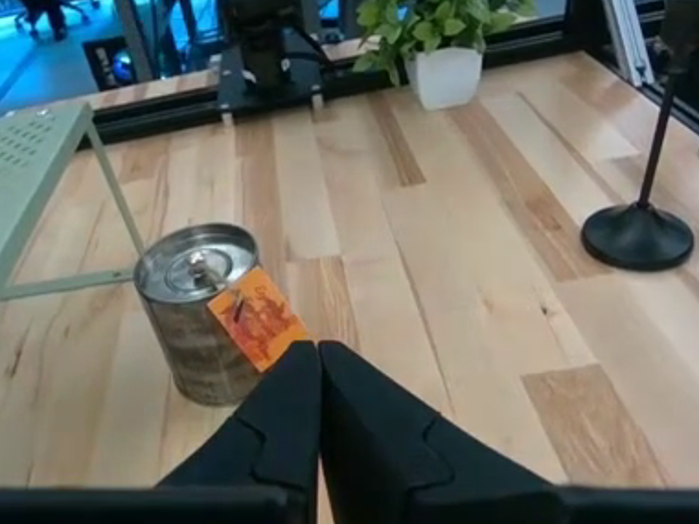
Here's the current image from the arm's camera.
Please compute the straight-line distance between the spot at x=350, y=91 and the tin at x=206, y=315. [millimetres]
I get 475mm.

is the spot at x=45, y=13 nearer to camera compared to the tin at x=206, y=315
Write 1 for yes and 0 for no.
0

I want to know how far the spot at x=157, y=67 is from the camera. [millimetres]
Close to 2131mm.

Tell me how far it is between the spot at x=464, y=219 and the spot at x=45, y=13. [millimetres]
Roughly 4234mm.

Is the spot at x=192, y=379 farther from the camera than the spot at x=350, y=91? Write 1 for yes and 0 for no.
0

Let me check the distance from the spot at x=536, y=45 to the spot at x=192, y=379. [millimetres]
589mm or so.

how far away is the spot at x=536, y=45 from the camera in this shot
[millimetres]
About 737mm from the camera.

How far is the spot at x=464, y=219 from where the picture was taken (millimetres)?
I'd say 505mm.

